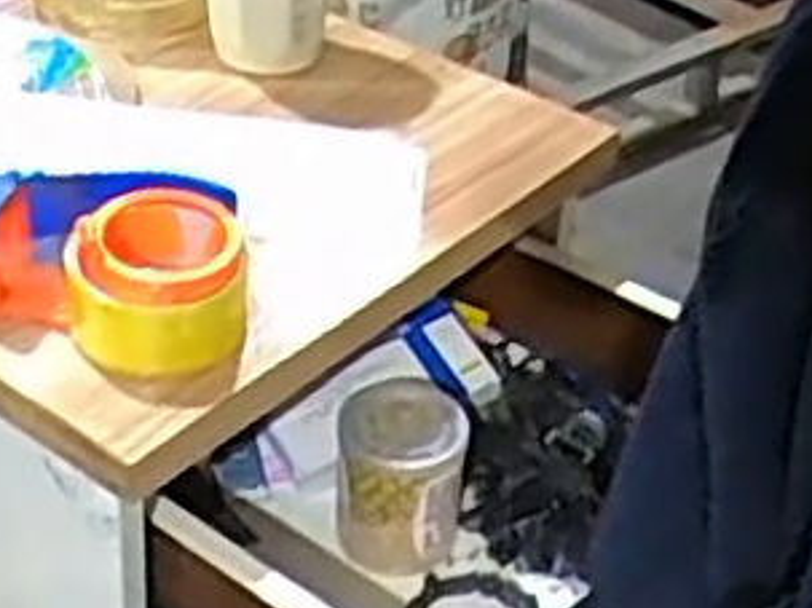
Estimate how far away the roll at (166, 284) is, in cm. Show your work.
Edges: (155, 187), (155, 380)
Real size ≈ 9.2 cm
Apparent size = 380 − 187 = 193 px
Focal length ≈ 1650 px
Distance = focal length × real size ÷ apparent size = 1650 × 9.2 ÷ 193 = 78.7 cm
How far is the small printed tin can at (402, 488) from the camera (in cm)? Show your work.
Edges: (402, 377), (402, 577)
Real size ≈ 10.6 cm
Apparent size = 577 − 377 = 200 px
Distance = focal length × real size ÷ apparent size = 1650 × 10.6 ÷ 200 = 87.5 cm
